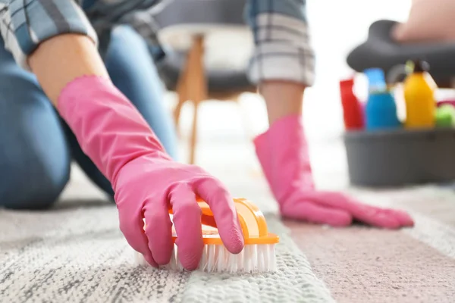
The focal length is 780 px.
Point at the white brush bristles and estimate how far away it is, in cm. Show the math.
Location: (228, 259)
Endpoints: (137, 262), (275, 259)
Size in pixels = sqrt((275 - 137)^2 + (262 - 259)^2) = 138 px
True size: about 13.9 cm
Depth = focal length * true size / size in pixels = 780 * 13.9 / 138 = 78.6 cm
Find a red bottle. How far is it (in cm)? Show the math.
Location: (350, 106)
Endpoints: (345, 79), (356, 129)
Size in pixels = sqrt((356 - 345)^2 + (129 - 79)^2) = 51 px
True size: about 10.0 cm
Depth = focal length * true size / size in pixels = 780 * 10.0 / 51 = 152.9 cm
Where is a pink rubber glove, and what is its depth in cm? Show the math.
Location: (146, 175)
Endpoints: (69, 84), (233, 252)
Size in pixels = sqrt((233 - 69)^2 + (252 - 84)^2) = 235 px
True size: about 24.6 cm
Depth = focal length * true size / size in pixels = 780 * 24.6 / 235 = 81.7 cm
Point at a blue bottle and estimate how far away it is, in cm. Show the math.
Location: (379, 103)
Endpoints: (374, 68), (384, 129)
Size in pixels = sqrt((384 - 374)^2 + (129 - 68)^2) = 62 px
True size: about 11.9 cm
Depth = focal length * true size / size in pixels = 780 * 11.9 / 62 = 149.7 cm
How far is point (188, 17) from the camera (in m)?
1.66
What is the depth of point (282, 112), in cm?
112.8
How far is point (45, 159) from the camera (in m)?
1.18
